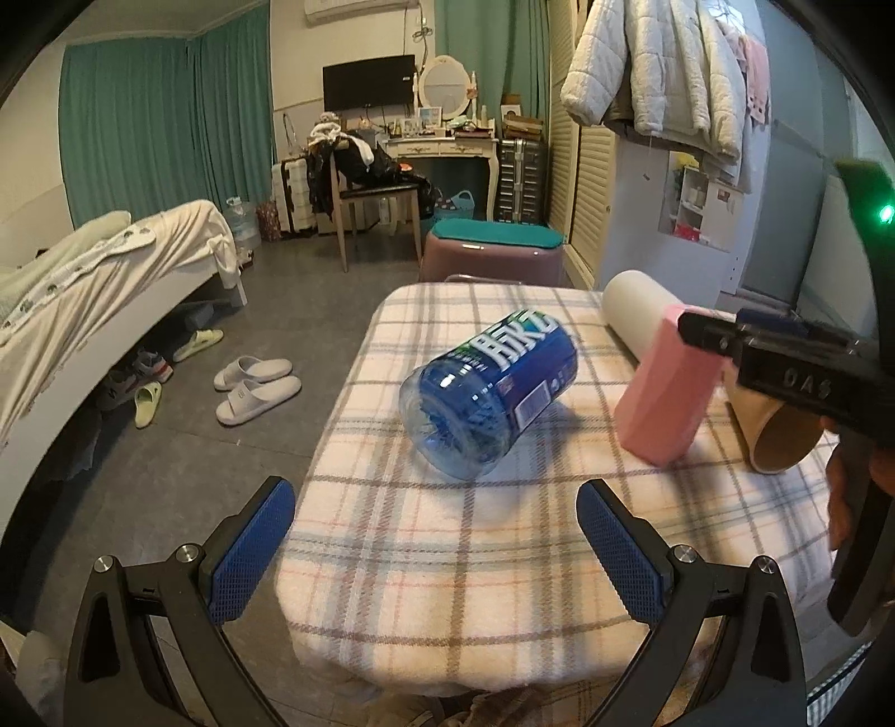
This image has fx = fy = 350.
### Suppose each object is pasted where the other one was. Is the pink cup now to the right or left of the blue plastic bottle at x=470, y=402?
left

### If you reflected this image in a mirror held along its side edge, would the reflection show the pink cup to the left or right of the blue plastic bottle at x=470, y=402?
left

